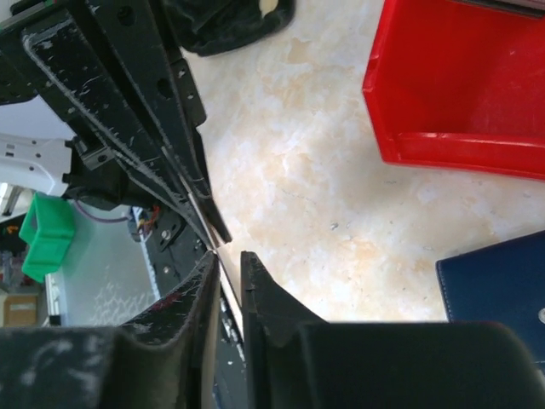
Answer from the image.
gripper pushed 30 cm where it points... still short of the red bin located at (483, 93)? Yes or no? no
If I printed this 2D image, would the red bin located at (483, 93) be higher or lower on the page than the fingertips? In the 2D image, the red bin located at (483, 93) appears higher than the fingertips.
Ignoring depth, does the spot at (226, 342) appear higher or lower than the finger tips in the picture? The spot at (226, 342) is lower in the picture.
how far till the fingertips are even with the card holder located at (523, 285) Estimated 2.1 cm.
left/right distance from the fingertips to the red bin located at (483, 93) Close to 17.7 cm to the right.
